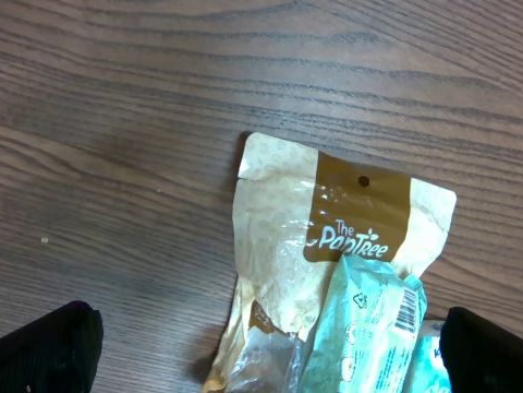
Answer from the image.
How much more must the gripper move forward for its fingers to be level with the small teal pack @ (x=372, y=316)?
80 mm
To get my fingers lined up with the small teal pack @ (x=372, y=316), which way and how far do I move sideways?
right by 59 mm
